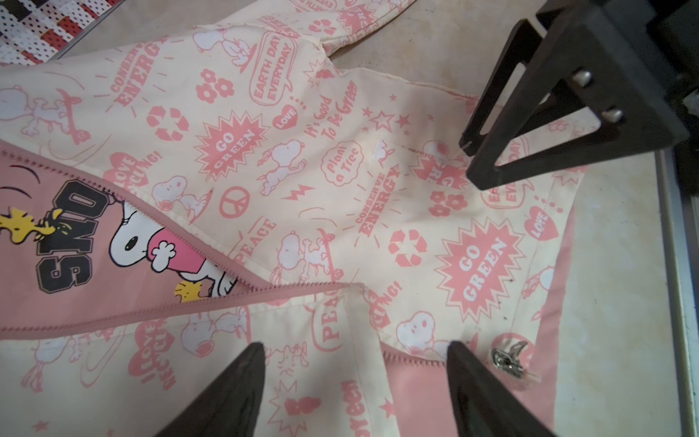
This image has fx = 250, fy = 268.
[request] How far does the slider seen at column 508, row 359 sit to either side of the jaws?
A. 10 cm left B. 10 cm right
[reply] B. 10 cm right
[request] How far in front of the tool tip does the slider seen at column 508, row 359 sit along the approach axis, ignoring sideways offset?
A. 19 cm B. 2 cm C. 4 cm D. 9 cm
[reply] C. 4 cm
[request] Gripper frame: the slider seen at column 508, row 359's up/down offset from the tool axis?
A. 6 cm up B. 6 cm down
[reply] B. 6 cm down
